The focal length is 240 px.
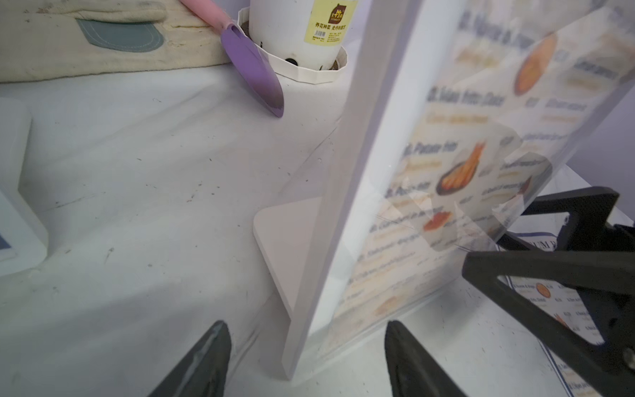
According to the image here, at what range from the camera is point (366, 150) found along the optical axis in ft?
0.18

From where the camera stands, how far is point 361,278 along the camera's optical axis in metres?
0.10

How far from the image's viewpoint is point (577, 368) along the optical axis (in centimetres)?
11.0

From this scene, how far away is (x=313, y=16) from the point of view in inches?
10.93

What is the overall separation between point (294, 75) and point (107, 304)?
0.29 m

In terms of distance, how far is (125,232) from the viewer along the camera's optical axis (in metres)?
0.15

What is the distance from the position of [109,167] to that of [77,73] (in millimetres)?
103

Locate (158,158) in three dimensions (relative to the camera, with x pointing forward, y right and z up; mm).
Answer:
(185, -125, 29)

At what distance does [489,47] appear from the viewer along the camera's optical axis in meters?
0.06

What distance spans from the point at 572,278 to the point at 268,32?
0.34m

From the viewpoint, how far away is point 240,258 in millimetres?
163

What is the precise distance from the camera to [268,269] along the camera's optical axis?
165mm

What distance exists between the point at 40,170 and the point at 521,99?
26.1 cm

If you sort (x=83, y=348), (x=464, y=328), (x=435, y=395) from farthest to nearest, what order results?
(x=464, y=328) > (x=83, y=348) > (x=435, y=395)

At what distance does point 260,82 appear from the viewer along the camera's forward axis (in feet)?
0.81

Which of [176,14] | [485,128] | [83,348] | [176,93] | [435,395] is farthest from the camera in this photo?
[176,14]

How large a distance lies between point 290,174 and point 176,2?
0.881ft

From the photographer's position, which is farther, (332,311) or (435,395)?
(332,311)

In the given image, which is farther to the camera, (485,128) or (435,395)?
(485,128)

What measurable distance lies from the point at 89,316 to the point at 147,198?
72 millimetres

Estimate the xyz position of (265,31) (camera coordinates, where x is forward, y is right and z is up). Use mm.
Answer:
(301, -66, 198)

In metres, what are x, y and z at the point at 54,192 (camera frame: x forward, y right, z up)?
(0.146, -0.166, 0.003)
